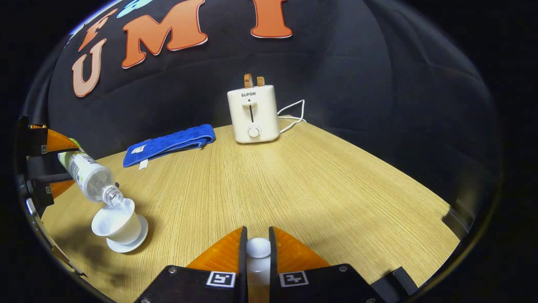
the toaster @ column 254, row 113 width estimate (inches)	4.9
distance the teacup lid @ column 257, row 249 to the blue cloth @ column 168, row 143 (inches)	20.0
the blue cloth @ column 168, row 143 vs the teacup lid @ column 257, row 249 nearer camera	teacup lid
